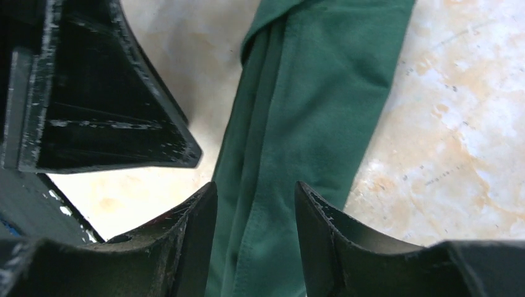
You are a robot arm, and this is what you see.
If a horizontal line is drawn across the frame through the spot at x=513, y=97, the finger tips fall below it.
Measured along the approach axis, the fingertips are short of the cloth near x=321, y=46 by 7 centimetres.
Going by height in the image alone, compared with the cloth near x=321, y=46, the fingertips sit lower.
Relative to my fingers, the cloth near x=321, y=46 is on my right.
